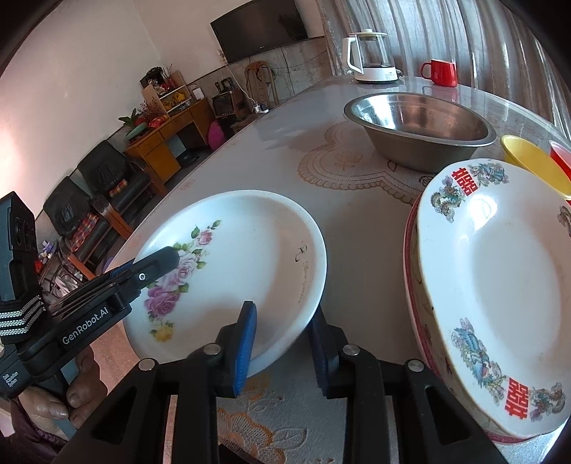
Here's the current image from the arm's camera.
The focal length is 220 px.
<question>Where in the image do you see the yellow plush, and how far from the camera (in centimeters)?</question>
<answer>Not in the image</answer>
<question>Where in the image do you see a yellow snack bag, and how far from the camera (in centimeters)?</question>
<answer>Not visible</answer>
